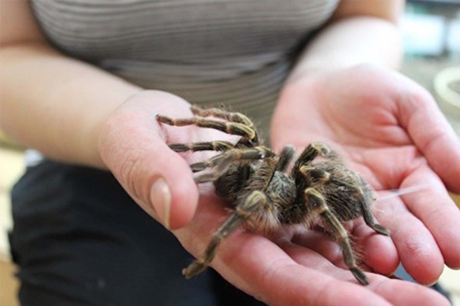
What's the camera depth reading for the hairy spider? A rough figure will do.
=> Close to 17 in.
